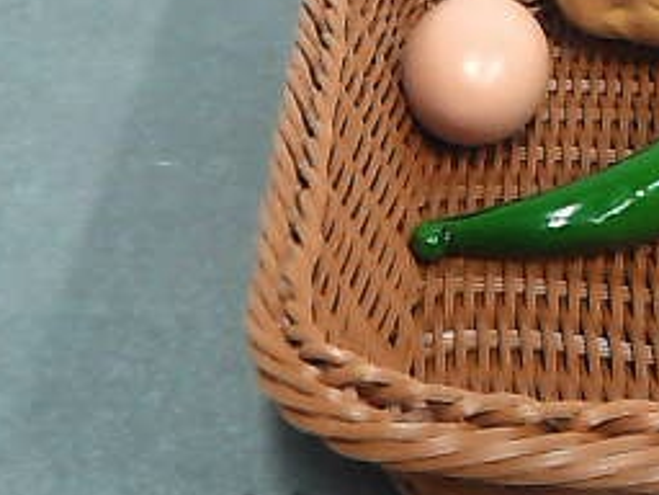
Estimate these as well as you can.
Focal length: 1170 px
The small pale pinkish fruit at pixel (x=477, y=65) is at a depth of 330 mm.
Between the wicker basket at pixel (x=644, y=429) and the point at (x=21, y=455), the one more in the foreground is the wicker basket at pixel (x=644, y=429).
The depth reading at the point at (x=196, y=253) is 331 mm.
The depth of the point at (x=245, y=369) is 294 mm.
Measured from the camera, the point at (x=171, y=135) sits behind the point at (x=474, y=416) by 175 mm.
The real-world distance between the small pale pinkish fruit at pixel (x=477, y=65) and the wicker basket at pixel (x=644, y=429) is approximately 152 mm.
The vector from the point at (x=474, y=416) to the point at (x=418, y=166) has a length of 147 mm.
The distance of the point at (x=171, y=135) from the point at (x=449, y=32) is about 100 mm.
